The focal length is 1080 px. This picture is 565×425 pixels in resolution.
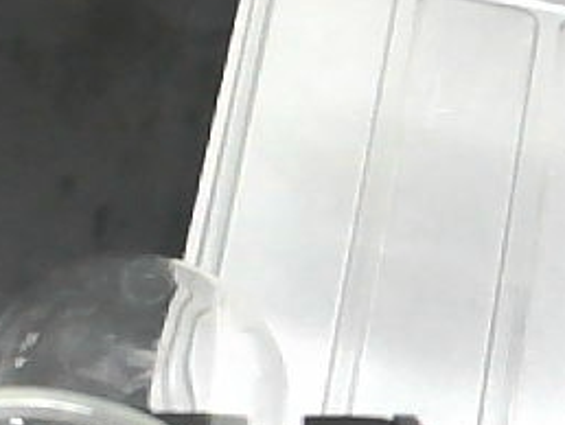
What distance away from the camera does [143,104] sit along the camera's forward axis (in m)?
0.320

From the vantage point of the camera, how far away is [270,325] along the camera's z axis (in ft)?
1.010

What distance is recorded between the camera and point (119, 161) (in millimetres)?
316

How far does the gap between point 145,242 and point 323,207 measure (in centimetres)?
5.3

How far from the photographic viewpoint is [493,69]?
1.087 feet

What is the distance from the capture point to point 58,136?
0.316m

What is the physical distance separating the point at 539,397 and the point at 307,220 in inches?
3.30

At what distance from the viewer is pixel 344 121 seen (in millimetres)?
322

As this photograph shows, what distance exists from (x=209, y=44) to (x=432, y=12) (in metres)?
0.069

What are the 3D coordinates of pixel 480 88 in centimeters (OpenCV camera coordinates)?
(6.0, -3.7, 33.0)

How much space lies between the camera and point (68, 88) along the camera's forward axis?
319mm

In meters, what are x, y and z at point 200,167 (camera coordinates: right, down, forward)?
(-0.024, -0.013, 0.319)

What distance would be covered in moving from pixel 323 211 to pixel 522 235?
0.196 feet

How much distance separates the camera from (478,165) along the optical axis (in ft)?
1.067

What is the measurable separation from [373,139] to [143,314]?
85mm

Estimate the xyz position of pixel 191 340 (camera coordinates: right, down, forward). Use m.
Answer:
(-0.025, 0.035, 0.294)

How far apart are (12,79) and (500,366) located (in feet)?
0.541

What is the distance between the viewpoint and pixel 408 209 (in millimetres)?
320
